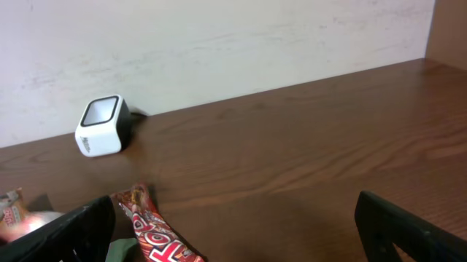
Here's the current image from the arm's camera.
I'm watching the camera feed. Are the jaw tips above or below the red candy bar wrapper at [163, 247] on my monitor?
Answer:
above
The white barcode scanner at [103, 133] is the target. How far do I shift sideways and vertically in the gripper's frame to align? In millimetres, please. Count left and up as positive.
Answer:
[251, -125]
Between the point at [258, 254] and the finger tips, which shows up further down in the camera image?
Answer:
the point at [258, 254]
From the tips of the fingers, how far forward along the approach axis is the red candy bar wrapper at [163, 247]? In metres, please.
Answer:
0.103
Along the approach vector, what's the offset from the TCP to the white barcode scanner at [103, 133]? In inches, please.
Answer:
13.4
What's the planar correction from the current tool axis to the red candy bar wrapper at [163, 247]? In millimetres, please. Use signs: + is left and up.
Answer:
[73, -146]
